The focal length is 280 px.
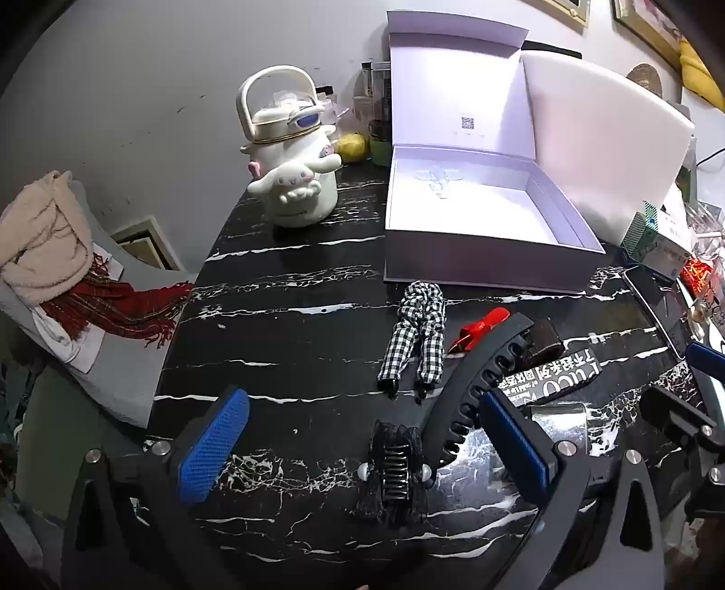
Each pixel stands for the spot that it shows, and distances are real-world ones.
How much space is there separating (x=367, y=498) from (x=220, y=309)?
8.66 inches

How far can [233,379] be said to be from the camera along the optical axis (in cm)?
20.4

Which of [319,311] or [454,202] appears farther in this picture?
[454,202]

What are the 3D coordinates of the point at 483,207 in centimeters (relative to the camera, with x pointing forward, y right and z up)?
(33.9, 16.3, 11.9)

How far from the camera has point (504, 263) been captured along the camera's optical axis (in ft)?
0.742

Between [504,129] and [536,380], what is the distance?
361 mm

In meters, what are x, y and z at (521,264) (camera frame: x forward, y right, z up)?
(0.222, 0.143, 0.029)

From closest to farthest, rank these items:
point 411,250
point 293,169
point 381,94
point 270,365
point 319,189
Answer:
point 270,365, point 411,250, point 293,169, point 319,189, point 381,94

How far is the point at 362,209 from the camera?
0.354 metres

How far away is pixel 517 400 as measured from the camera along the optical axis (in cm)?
15.6

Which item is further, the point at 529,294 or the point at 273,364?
the point at 529,294

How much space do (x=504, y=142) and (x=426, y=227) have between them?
20.4 cm

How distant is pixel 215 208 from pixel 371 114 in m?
0.492

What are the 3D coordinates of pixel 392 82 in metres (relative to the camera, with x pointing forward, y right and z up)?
(0.332, 0.045, 0.321)

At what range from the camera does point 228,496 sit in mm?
140

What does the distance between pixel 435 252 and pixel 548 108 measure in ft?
1.032

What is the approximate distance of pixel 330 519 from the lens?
0.433 ft

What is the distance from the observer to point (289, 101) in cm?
23.4

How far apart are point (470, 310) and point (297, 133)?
24.0 cm

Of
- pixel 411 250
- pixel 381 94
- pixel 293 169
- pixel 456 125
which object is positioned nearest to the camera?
pixel 411 250

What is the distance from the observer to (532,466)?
2.30 inches

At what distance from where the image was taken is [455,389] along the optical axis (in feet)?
0.515
